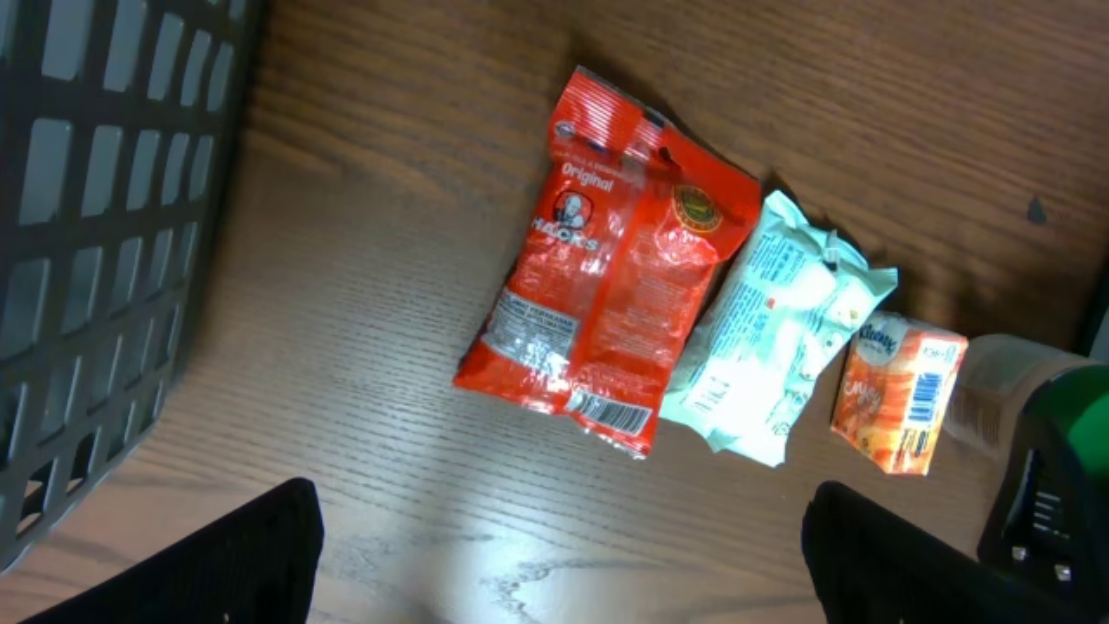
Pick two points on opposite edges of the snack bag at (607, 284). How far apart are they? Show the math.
Actual size ~ 15.0 cm
Edges: (558, 412), (670, 125)
Size in the image = sqrt((670 - 558)**2 + (412 - 125)**2) = 308 px
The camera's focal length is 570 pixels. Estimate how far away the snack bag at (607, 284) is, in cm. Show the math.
Distance = focal length * actual size / size in the image = 570 * 15.0 / 308 = 27.8 cm
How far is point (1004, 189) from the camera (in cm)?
30.6
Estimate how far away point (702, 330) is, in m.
0.291
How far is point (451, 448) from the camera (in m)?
0.313
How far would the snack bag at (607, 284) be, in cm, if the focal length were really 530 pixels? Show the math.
Distance = focal length * actual size / size in the image = 530 * 15.0 / 308 = 25.8 cm
